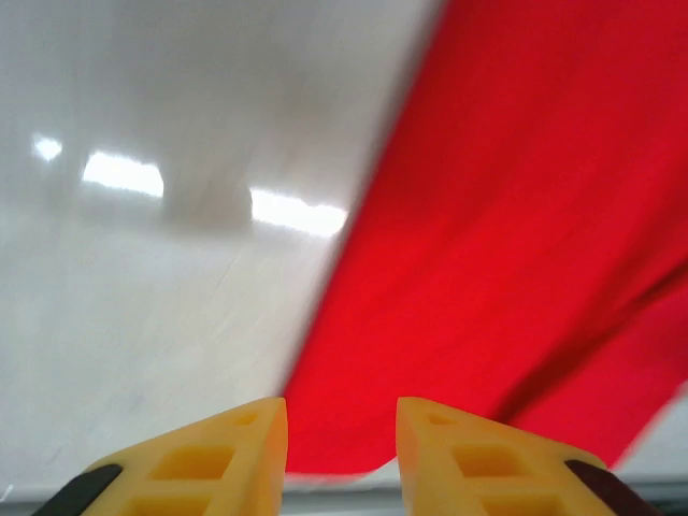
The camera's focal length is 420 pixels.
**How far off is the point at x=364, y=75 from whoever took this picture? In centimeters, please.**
approx. 10.0 cm

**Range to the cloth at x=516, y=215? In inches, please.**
approx. 5.4 in

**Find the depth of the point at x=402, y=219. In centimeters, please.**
approx. 12.7 cm

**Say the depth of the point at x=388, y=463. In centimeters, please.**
approx. 21.1 cm

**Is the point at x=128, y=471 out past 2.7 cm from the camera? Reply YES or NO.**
YES

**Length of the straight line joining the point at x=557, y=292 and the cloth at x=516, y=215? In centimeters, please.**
approx. 4.8 cm

